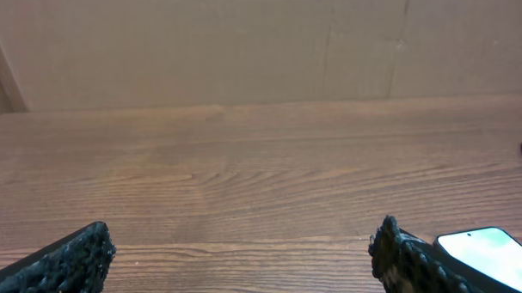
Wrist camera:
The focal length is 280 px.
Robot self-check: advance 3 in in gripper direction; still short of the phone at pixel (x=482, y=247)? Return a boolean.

true

